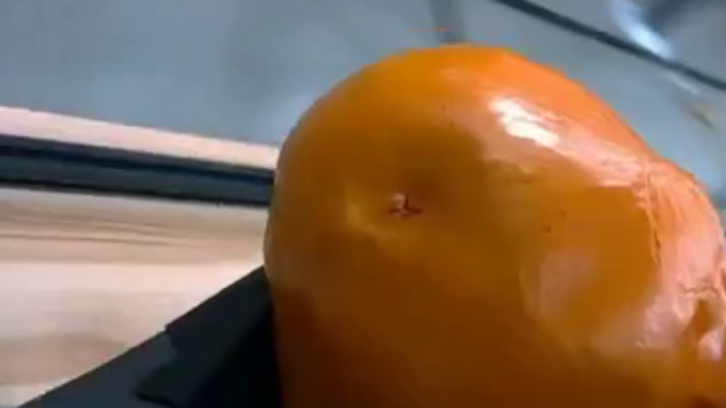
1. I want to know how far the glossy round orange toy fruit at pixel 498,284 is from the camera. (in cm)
Maybe 6.6 cm.
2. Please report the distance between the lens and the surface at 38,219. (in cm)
Estimated at 33.7 cm.
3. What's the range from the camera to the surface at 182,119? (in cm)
Close to 139.4 cm.
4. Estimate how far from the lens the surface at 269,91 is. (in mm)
About 1541 mm from the camera.
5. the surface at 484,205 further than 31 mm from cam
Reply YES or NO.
YES.
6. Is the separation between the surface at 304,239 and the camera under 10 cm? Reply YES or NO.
YES.
